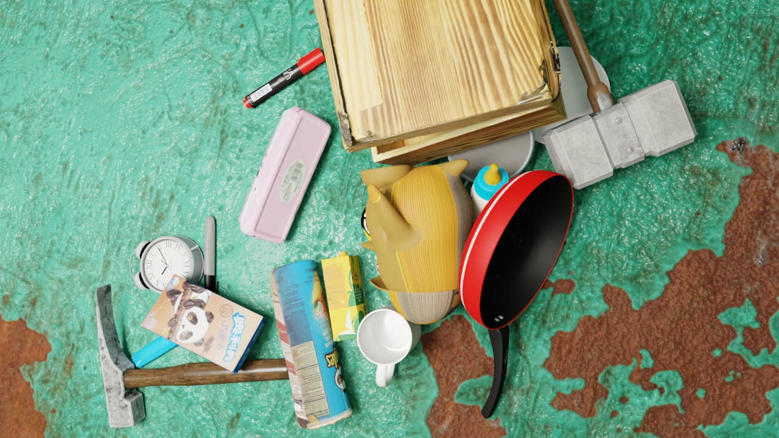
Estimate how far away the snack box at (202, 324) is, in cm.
81.1
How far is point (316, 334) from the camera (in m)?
0.766
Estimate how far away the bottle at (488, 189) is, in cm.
73.0
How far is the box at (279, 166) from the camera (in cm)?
84.3
